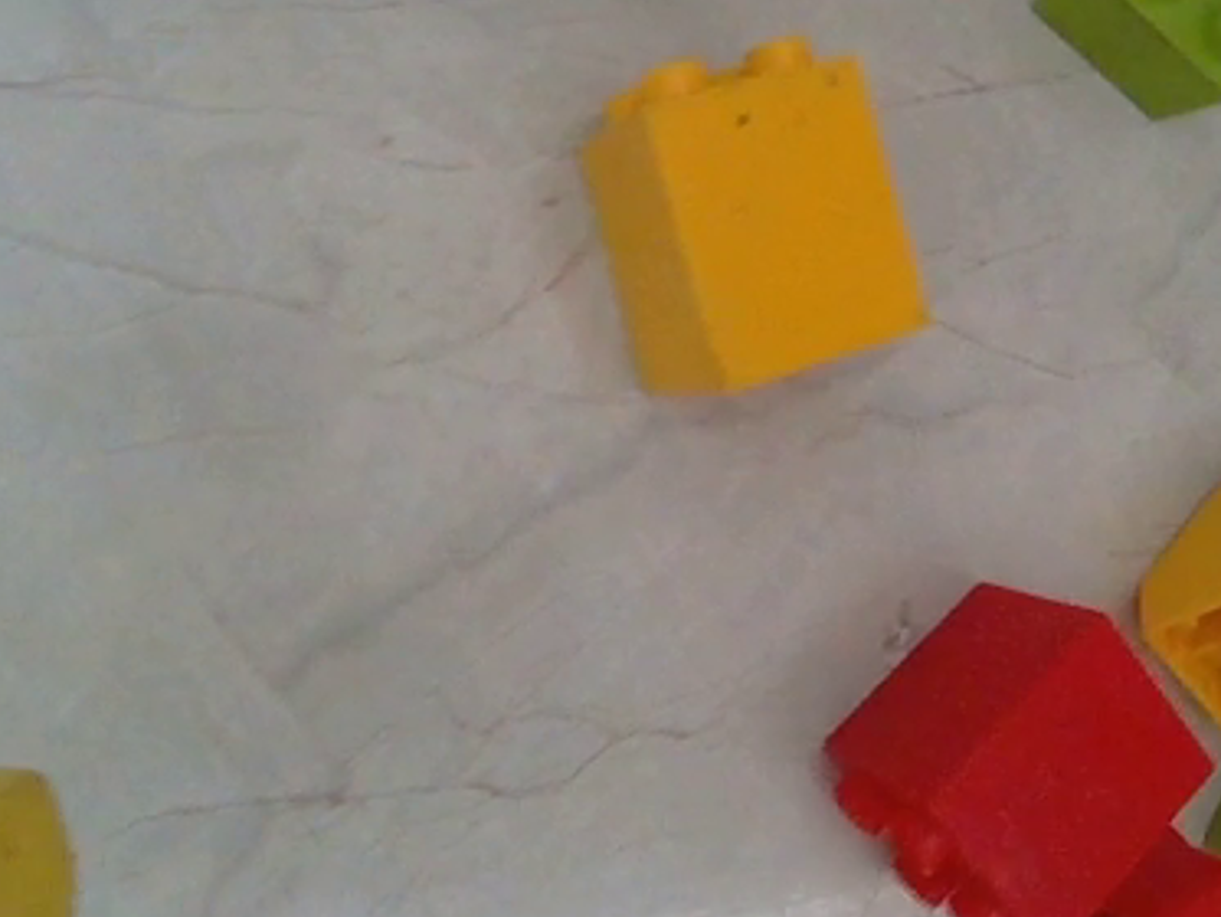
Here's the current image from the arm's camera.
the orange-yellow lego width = 4.1 centimeters
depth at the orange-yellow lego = 16.5 centimeters
